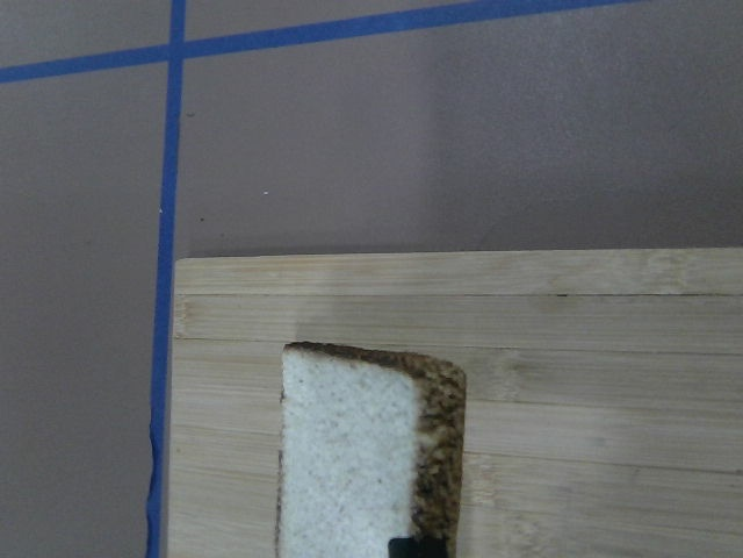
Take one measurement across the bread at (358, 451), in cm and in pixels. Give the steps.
Physical size ≈ 5.6 cm
Opposite edges: (281, 449), (462, 454)
Size in pixels = √((462 - 281)² + (454 - 449)²) = 181 px
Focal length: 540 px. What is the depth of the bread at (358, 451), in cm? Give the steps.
Depth = focal length · physical size / size in pixels = 540 · 5.6 / 181 = 16.7 cm
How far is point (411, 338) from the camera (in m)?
0.25
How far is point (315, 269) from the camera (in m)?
0.26
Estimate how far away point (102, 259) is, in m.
0.32
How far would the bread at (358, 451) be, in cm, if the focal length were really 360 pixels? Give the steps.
Depth = focal length · physical size / size in pixels = 360 · 5.6 / 181 = 11.1 cm
